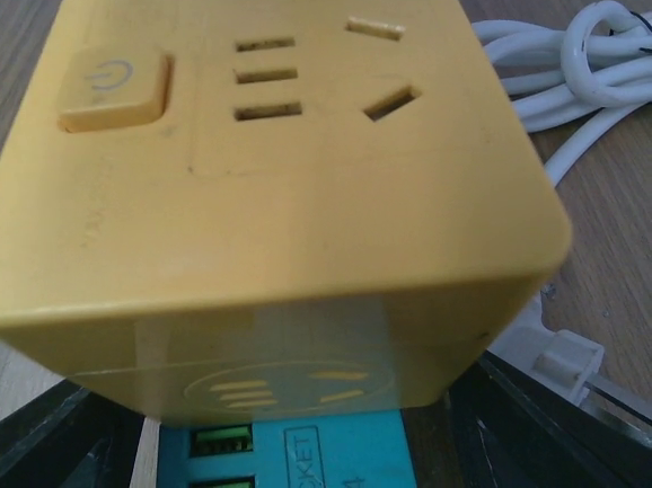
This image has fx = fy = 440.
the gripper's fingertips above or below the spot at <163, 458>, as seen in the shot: above
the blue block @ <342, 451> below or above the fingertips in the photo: below
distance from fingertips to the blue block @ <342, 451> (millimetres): 19
